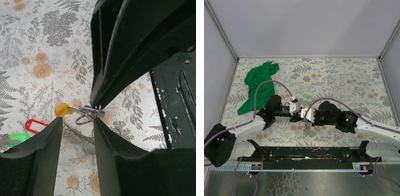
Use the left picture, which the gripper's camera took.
(1) In this wrist-cam shot, is the blue tag at [92, 109] on the left or the right side of the fingers?
Solution: right
(2) Please estimate how far the blue tag at [92, 109] lies ahead of the gripper tips along its pointing axis.
Solution: 0.011 m
